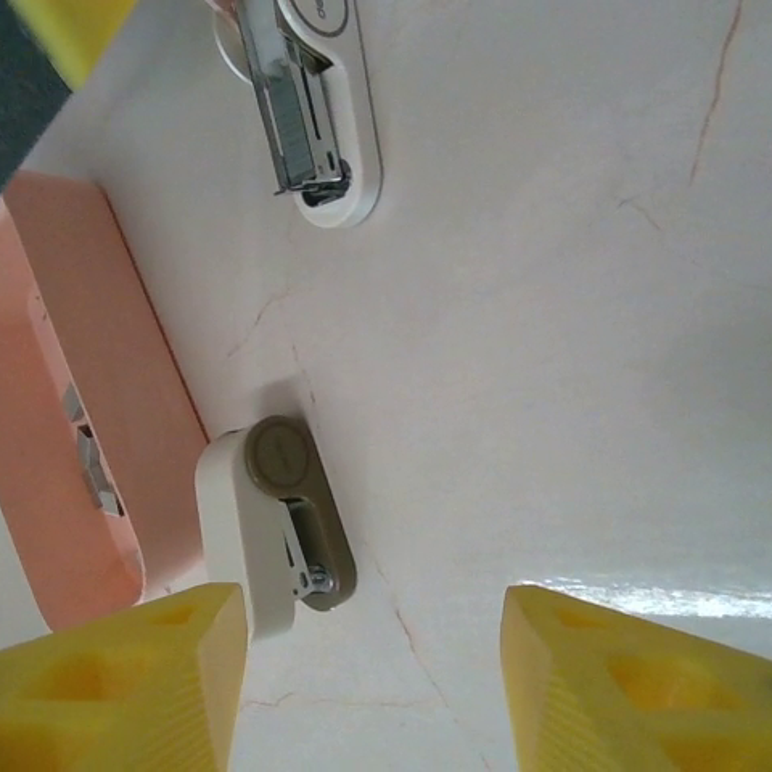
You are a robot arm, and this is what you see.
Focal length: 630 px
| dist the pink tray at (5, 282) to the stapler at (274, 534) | 8.7 inches |
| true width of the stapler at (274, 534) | 1.7 inches |
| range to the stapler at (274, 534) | 7.5 inches |
